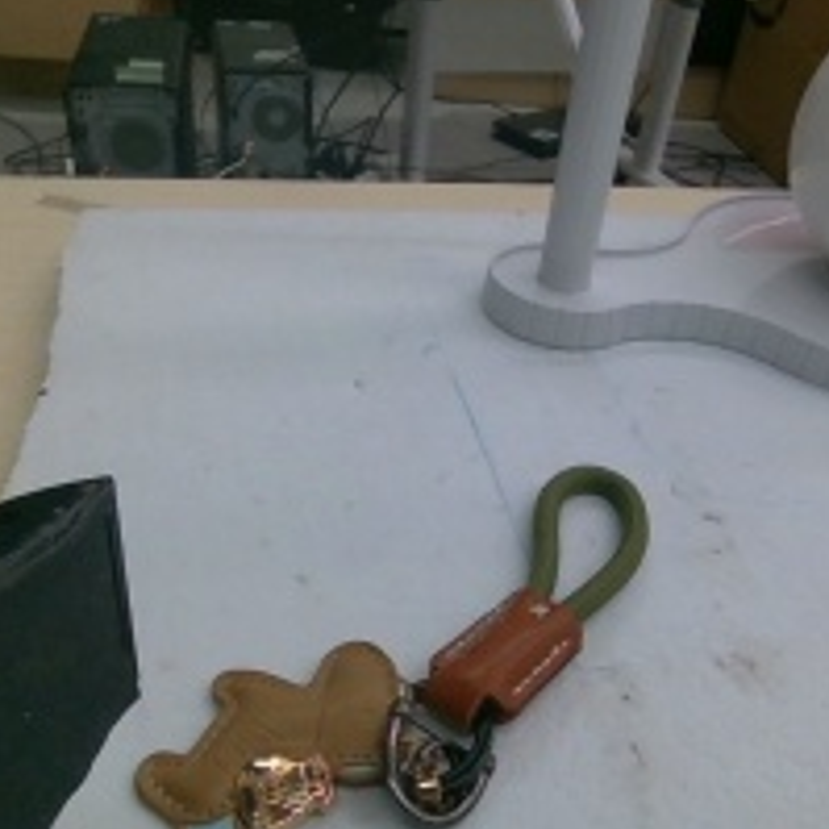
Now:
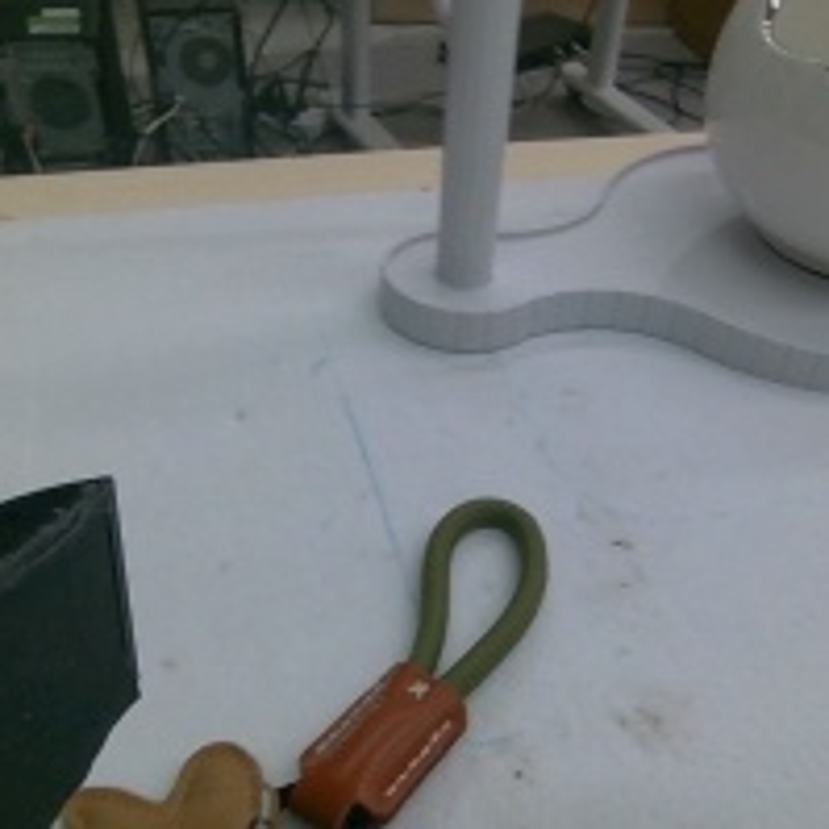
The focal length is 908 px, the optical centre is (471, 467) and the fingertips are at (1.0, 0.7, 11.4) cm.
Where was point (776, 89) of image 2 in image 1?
out of view
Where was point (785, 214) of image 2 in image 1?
out of view
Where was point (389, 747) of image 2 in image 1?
[514, 656]
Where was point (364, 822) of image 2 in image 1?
[493, 716]
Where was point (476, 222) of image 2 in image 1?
[582, 234]
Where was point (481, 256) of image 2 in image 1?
[581, 265]
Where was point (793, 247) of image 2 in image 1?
out of view
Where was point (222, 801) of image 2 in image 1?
[362, 689]
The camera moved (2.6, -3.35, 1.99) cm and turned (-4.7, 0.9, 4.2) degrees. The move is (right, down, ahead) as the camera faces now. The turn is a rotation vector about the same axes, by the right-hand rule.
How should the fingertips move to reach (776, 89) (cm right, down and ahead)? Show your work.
Match in image 1: out of view, so can't triangulate
Estimated depth ≈ 29.3 cm
Right of the camera = (x − centre x) × depth ÷ focal length = (776 − 471) × 29.3 ÷ 908 = 9.8 cm
Down from the camera = (y − centre y) × depth ÷ focal length = (89 − 467) × 29.3 ÷ 908 = -12.2 cm
From the fingertips = (right, down, depth) − fingertips = (9.8, -12.2, 29.3) − (1.0, 0.7, 11.4) = (8.8, -12.9, 17.9) cm
Between the fingers? no
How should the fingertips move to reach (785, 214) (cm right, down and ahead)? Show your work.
Match in image 1: out of view, so can't triangulate
Estimated depth ≈ 31.6 cm
Right of the camera = (x − centre x) × depth ÷ focal length = (785 − 471) × 31.6 ÷ 908 = 10.9 cm
Down from the camera = (y − centre y) × depth ÷ focal length = (214 − 467) × 31.6 ÷ 908 = -8.8 cm
From the fingertips = (right, down, depth) − fingertips = (10.9, -8.8, 31.6) − (1.0, 0.7, 11.4) = (9.9, -9.5, 20.2) cm
Between the fingers? no
